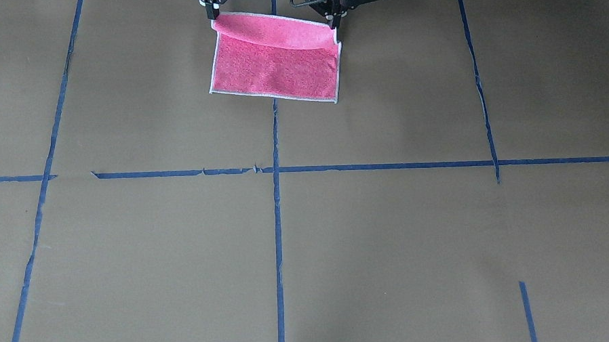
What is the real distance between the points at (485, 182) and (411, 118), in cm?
17.4
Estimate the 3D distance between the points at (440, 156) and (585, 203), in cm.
26.8
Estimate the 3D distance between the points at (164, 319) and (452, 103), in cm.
63.1
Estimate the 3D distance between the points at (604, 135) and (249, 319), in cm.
73.0
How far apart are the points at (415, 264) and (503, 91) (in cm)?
38.6
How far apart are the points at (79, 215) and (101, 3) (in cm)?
43.9
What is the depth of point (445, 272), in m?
0.776
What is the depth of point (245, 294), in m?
0.750
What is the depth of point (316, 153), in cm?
84.8
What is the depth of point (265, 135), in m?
0.859
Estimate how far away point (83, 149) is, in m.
0.835
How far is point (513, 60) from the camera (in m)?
0.955
